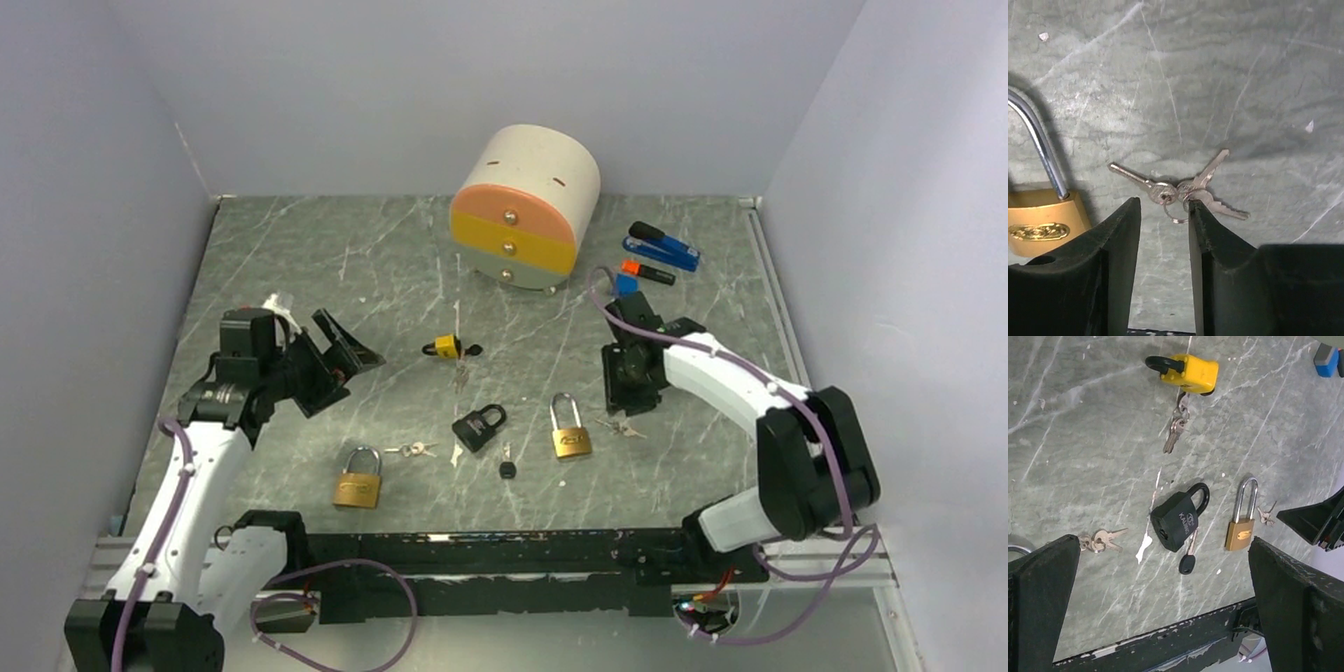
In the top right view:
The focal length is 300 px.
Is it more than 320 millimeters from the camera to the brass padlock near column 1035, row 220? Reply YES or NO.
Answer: NO
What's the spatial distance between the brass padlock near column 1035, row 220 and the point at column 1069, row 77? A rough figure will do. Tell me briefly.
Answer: Just about 90 millimeters.
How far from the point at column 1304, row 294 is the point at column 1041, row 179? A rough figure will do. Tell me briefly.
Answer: About 178 millimeters apart.
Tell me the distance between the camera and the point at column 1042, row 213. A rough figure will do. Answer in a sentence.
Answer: I'd estimate 177 millimeters.
